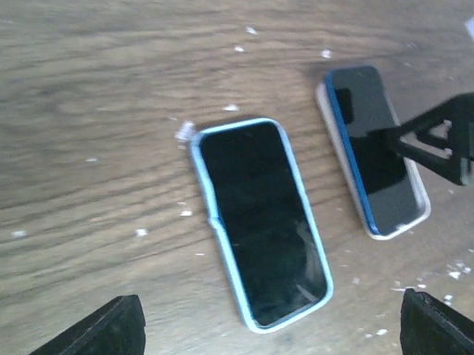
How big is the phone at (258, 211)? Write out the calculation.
True span ≈ 15.3 cm
Opposite edges: (231, 123), (293, 320)
Span in the image = √((293 - 231)² + (320 - 123)²) = 207 px
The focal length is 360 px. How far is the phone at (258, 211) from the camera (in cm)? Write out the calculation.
Distance = focal length × true span / span in the image = 360 × 15.3 / 207 = 26.6 cm
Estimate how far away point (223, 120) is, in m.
0.282
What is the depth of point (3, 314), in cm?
20.1
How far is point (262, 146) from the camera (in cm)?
28.1
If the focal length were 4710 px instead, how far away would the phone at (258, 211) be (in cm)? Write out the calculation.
Distance = focal length × true span / span in the image = 4710 × 15.3 / 207 = 348.1 cm
